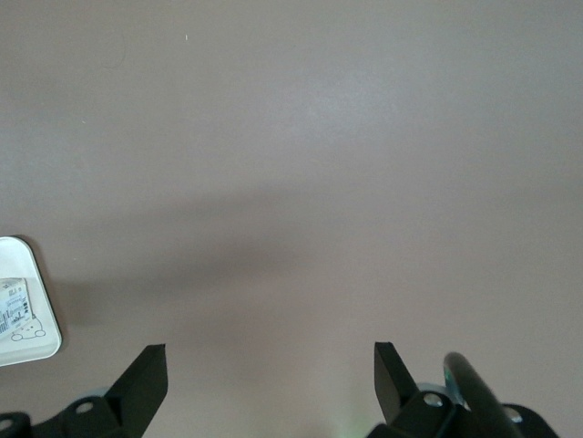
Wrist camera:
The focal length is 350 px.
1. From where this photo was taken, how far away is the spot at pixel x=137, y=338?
Around 24.0 inches.
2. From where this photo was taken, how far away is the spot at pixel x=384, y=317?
Around 23.8 inches.
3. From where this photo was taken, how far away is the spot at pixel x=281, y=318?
Around 23.8 inches.
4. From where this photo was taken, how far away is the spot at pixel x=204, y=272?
Around 23.0 inches.
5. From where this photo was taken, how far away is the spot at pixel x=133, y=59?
Around 20.2 inches.
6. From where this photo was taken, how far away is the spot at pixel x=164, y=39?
Around 20.0 inches.
